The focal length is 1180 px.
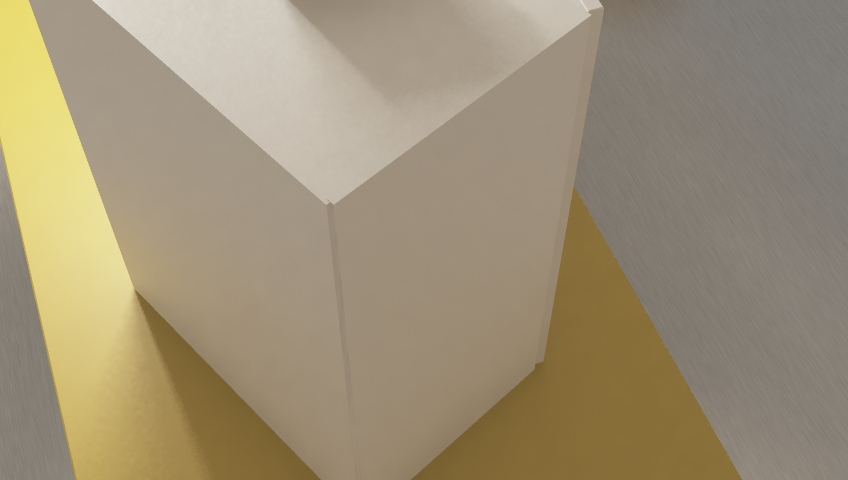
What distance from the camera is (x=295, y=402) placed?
1.16 metres

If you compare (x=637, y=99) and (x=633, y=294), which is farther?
(x=637, y=99)

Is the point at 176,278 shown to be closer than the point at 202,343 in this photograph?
Yes

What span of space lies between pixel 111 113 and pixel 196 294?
0.23 metres

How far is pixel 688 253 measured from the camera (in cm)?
235.4

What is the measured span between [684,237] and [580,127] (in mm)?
1416

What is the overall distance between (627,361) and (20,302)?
1375 millimetres

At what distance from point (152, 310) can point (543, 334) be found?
46.5cm

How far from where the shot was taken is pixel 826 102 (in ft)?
8.49

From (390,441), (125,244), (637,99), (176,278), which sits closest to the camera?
(390,441)

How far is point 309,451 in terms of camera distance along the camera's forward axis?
1.24 m

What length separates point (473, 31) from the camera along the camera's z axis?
890 millimetres

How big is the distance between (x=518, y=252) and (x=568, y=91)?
0.634ft

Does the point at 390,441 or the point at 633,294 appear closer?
the point at 390,441

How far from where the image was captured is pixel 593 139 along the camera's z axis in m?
2.52

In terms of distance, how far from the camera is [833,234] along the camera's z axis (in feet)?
7.81

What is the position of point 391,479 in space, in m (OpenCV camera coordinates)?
(-0.034, 0.250, 1.227)

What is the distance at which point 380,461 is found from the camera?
1.17 metres

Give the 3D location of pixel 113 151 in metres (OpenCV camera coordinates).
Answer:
(-0.295, -0.084, 1.121)

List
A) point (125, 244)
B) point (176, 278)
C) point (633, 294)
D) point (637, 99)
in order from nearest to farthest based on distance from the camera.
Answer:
point (176, 278), point (125, 244), point (633, 294), point (637, 99)

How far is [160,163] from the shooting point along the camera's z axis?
40.47 inches

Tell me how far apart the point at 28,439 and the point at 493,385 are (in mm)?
1164

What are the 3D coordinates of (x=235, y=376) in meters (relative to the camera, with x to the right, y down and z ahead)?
(-0.206, 0.149, 1.290)
